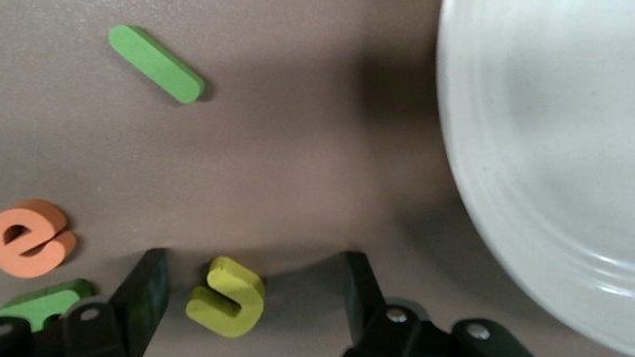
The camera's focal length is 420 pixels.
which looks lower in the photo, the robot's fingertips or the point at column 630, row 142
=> the robot's fingertips
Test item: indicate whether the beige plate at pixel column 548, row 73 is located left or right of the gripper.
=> right
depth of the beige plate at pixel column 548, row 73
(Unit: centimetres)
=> 13 centimeters
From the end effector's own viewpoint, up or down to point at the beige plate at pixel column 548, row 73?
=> up
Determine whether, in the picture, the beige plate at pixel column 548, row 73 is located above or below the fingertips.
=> above
